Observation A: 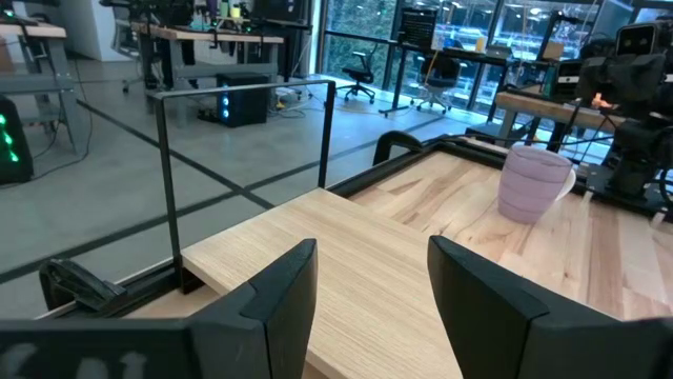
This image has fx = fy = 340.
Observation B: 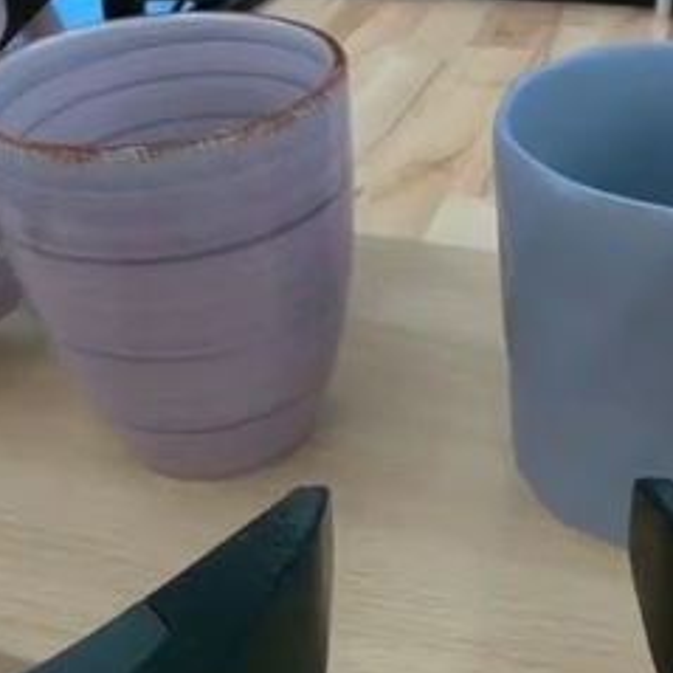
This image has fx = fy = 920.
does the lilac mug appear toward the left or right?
left

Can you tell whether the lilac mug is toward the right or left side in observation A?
right

